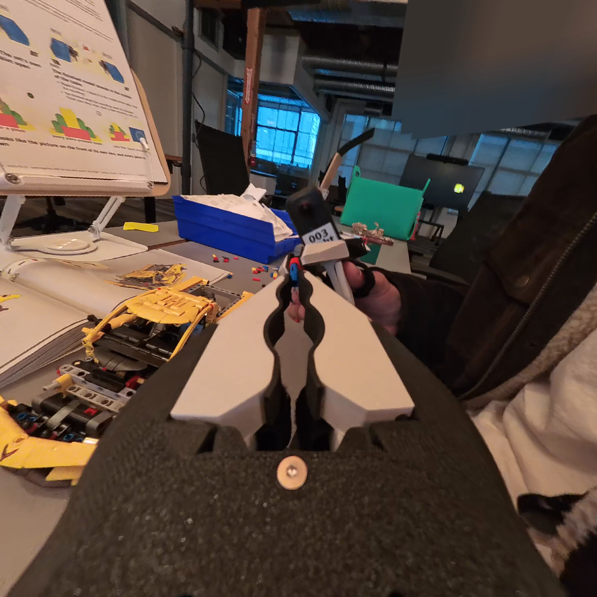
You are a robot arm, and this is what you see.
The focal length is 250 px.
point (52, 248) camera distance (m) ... 0.438
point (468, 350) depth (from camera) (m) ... 0.286
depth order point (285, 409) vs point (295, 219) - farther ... point (295, 219)
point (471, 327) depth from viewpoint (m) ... 0.285
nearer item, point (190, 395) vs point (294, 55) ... point (190, 395)
